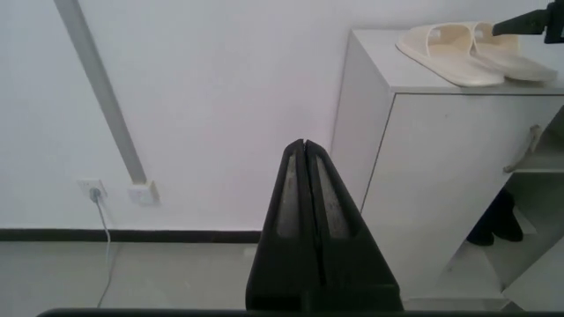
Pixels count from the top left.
- point (433, 169) camera depth: 48 centimeters
- camera-to-cream slippers at pixel (471, 53) distance: 46 centimeters
- range offset point (79, 18) behind point (538, 117): 17 centimeters
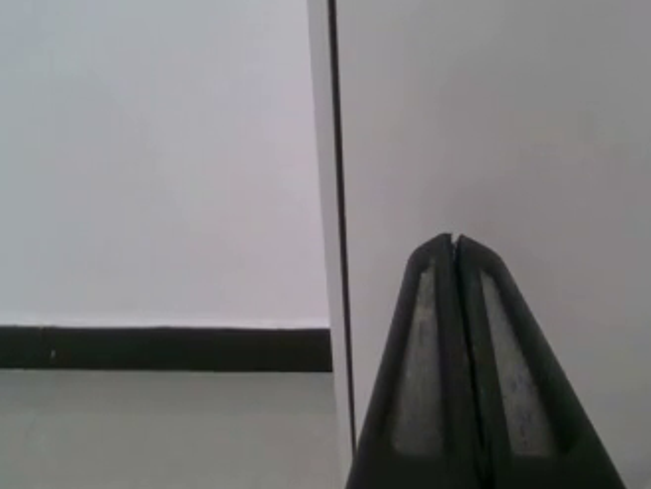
- point (34, 347) camera depth: 85 centimeters
- camera-to-point (325, 422) distance: 77 centimeters
- range offset point (279, 84) behind point (372, 101): 30 centimeters
